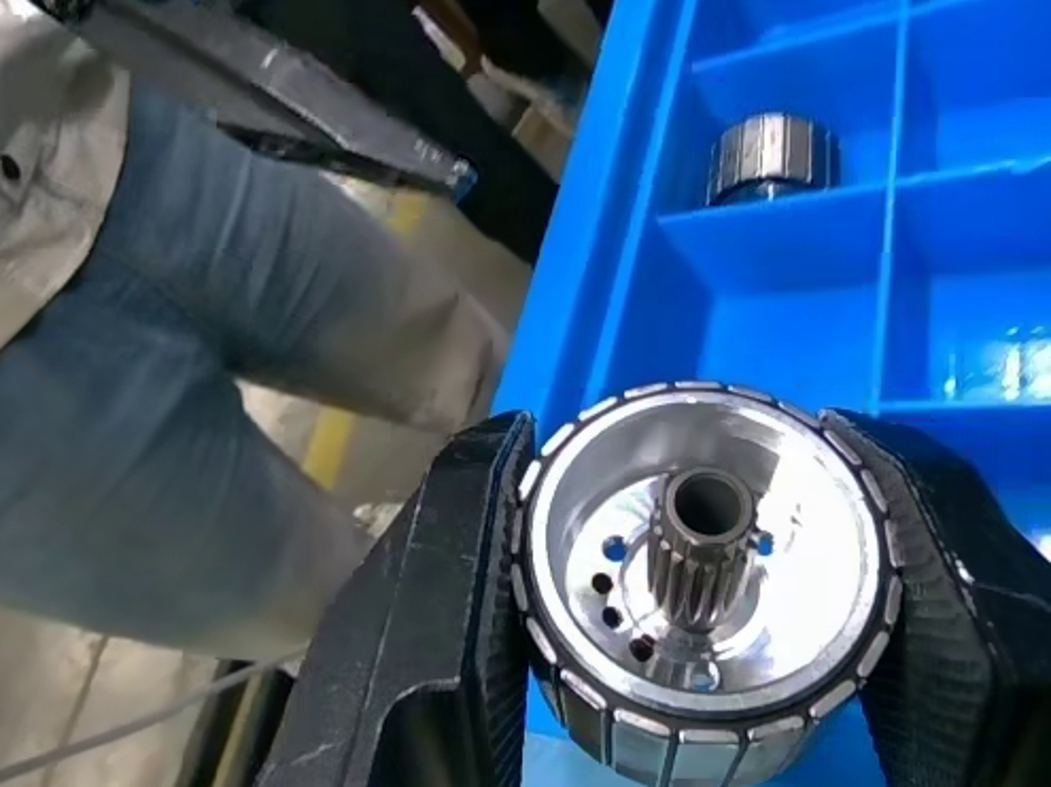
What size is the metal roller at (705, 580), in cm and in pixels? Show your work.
Physical size ≈ 3.9 cm
Edge pixels: (674, 384), (739, 786)
Size in pixels = √((739 - 674)² + (786 - 384)²) = 407 px
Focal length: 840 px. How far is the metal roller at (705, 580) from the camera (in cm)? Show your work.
Depth = focal length × physical size / size in pixels = 840 × 3.9 / 407 = 8.0 cm
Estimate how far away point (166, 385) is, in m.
0.438
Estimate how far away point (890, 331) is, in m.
0.157
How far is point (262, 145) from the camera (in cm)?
14.6
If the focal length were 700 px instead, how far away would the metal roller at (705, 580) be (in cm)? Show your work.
Depth = focal length × physical size / size in pixels = 700 × 3.9 / 407 = 6.7 cm
